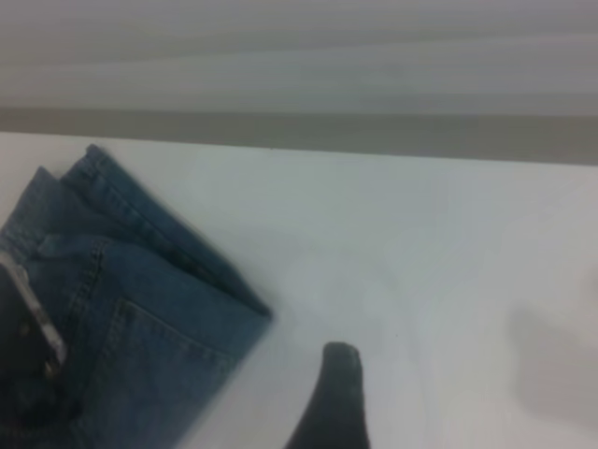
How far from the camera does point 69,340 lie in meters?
0.494

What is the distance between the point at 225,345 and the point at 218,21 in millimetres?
246

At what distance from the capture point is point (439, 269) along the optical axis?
0.408 m

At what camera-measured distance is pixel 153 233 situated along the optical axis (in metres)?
0.502

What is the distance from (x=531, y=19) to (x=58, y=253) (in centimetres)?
42.4

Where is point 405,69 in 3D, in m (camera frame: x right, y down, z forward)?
(0.086, -0.123, 0.437)

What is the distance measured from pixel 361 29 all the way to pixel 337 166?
10.5cm

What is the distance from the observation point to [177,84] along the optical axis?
21.20 inches

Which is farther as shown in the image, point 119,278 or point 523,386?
point 119,278

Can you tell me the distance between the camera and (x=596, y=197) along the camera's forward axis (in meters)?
0.381

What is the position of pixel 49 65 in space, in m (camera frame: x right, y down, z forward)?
(-0.236, -0.160, 0.556)

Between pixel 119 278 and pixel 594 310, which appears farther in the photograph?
pixel 119 278

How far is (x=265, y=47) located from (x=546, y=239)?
252 mm

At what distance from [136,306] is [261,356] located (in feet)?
0.380

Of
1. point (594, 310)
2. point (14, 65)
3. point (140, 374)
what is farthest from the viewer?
point (14, 65)

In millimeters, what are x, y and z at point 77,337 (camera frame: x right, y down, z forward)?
(-186, 92, 492)

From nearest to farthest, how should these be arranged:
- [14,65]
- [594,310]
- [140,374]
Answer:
[594,310]
[140,374]
[14,65]

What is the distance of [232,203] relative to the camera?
48.3cm

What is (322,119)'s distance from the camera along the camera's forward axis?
0.499m

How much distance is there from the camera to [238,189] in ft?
1.589

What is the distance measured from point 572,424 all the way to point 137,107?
0.468m

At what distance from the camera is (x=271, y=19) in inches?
16.22
